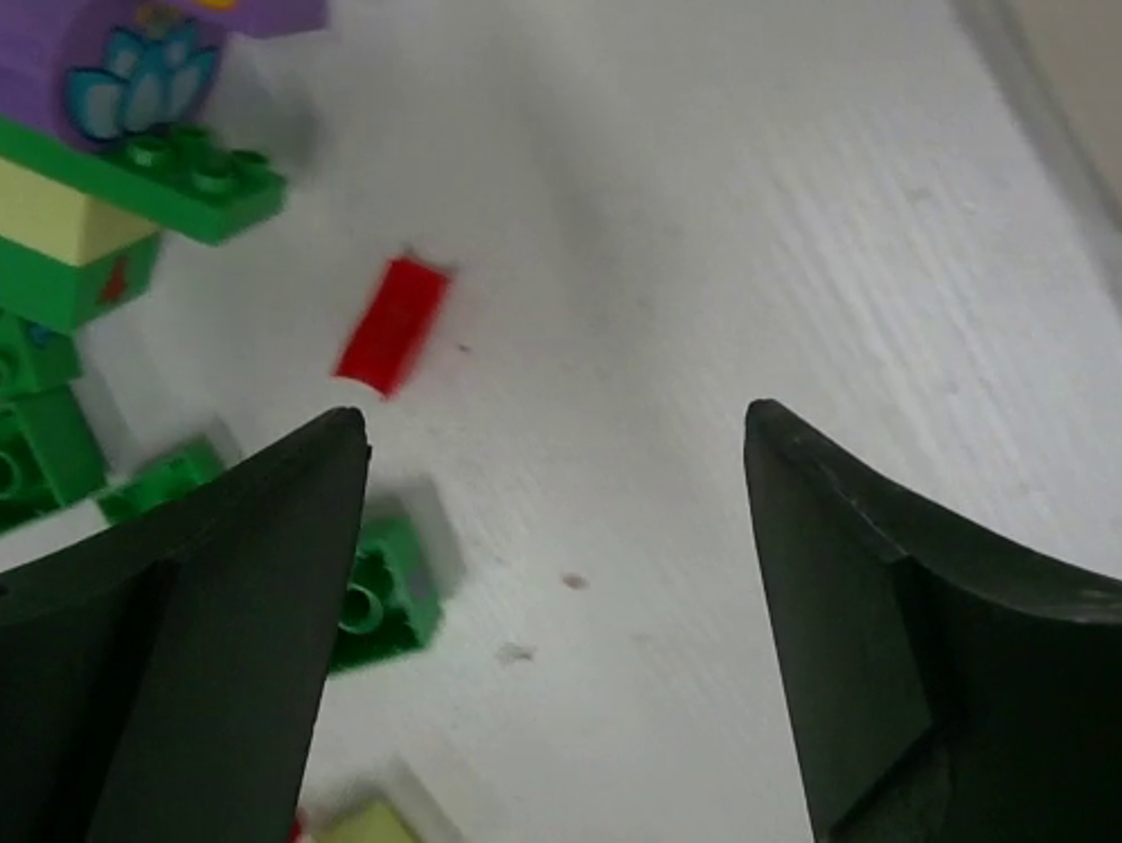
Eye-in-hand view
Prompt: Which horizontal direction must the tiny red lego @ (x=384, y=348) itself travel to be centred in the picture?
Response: right

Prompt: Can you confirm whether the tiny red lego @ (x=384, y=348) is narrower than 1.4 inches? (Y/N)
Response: Y

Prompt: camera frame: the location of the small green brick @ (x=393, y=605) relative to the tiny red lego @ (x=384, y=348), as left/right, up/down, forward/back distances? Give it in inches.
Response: 0.0 right, 2.7 down, 0.3 forward

